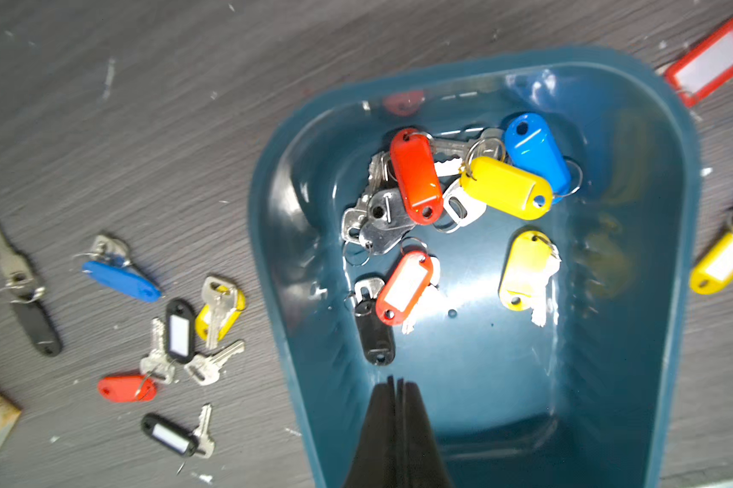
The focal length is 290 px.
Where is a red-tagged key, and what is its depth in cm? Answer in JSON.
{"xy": [412, 154], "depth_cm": 14.0}
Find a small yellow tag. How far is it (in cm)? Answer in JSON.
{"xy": [712, 271], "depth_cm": 16.2}
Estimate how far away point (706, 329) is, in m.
0.178
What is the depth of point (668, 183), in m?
0.100
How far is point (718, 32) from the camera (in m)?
0.136
